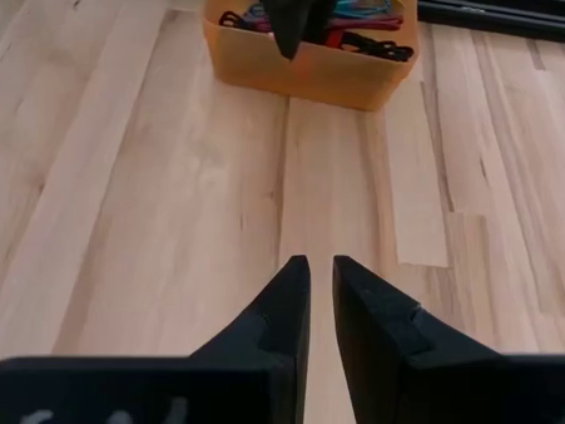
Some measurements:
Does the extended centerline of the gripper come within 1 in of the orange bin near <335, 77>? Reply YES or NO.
NO.
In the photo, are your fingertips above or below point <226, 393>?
Above.
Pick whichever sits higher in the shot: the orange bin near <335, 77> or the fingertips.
The orange bin near <335, 77>.
